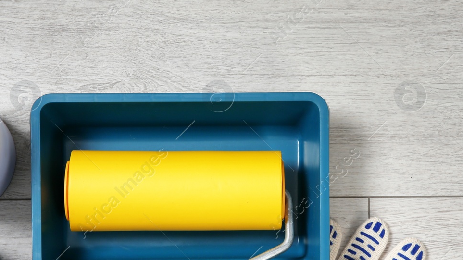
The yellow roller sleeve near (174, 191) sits 49.3cm from the camera.
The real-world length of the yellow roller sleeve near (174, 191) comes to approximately 17.3cm.
